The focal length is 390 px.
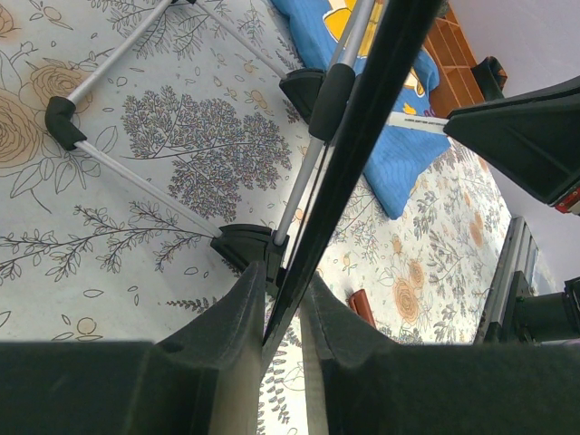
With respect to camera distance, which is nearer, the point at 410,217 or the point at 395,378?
the point at 395,378

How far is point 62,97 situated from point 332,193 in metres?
0.169

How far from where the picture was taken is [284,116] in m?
0.316

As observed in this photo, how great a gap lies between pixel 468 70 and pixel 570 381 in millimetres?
702

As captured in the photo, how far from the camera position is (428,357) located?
3.2 cm

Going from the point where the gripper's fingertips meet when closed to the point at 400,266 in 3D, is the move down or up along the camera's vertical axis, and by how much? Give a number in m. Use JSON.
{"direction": "down", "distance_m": 0.027}

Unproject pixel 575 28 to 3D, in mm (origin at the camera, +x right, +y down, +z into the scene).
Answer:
(479, -317, 650)

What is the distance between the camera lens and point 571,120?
0.227m

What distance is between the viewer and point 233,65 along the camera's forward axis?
291 mm

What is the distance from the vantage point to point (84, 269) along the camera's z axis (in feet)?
0.560

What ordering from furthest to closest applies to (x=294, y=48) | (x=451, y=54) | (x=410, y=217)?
(x=451, y=54)
(x=410, y=217)
(x=294, y=48)

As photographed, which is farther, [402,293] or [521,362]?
[402,293]

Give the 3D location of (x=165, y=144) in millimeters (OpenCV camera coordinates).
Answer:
(-72, -42, 223)

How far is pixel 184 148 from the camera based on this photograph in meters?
0.232

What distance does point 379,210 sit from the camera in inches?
14.78

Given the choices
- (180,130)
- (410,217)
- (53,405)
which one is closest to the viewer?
(53,405)

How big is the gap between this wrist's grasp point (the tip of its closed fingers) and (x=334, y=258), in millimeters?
157

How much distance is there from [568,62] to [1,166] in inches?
32.54

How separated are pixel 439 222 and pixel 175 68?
1.158 ft

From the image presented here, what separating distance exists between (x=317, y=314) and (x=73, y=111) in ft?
0.542

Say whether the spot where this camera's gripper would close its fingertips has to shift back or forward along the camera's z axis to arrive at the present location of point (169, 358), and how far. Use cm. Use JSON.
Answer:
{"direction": "back", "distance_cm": 11.1}

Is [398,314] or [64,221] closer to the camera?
[64,221]

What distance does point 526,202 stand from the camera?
79.0 cm

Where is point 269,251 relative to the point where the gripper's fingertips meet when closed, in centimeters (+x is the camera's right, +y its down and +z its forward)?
(-0.9, 0.0, 7.7)

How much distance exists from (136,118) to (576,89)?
26.1 centimetres

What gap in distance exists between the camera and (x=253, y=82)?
0.991 ft

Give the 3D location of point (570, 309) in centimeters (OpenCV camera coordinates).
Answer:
(35.8, 11.7, 49.2)
